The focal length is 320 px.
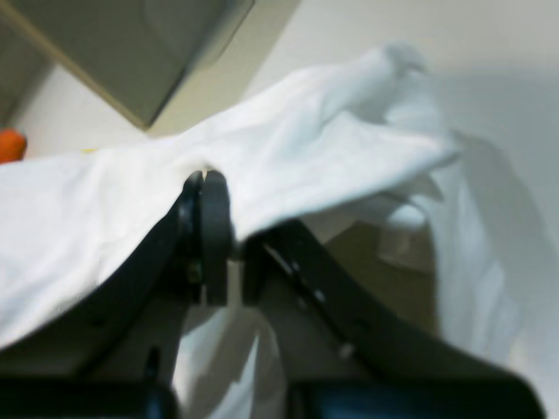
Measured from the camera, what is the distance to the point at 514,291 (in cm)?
16.5

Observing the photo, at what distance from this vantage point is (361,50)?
0.897ft

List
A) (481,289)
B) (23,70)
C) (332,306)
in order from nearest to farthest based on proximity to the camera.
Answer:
(332,306), (481,289), (23,70)

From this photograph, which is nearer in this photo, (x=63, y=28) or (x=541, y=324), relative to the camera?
(x=541, y=324)

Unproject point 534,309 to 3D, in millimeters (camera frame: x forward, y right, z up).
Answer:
(159, 117, -46)

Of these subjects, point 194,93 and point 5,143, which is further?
point 5,143

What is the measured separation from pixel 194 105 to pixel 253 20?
119 millimetres

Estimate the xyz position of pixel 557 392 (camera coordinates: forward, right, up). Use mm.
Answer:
(145, 117, -77)

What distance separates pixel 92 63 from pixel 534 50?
1.226 ft

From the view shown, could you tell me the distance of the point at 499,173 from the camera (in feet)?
0.627

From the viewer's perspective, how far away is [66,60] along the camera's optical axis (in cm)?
30.2

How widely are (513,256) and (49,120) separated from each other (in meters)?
0.724

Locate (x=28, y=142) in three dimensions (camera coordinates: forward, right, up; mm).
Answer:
(587, -503, 135)

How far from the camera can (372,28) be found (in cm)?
27.8

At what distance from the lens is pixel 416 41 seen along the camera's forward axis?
0.833 ft

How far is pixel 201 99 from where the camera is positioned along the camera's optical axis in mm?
356

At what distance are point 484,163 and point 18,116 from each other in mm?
908

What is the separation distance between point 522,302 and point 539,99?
11.9 centimetres

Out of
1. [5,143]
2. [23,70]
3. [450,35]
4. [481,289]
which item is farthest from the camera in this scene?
[23,70]

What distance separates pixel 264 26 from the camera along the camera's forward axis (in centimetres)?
35.0

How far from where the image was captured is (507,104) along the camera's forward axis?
205 mm

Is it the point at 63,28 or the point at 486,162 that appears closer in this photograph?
the point at 486,162

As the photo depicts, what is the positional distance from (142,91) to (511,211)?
36.9 cm
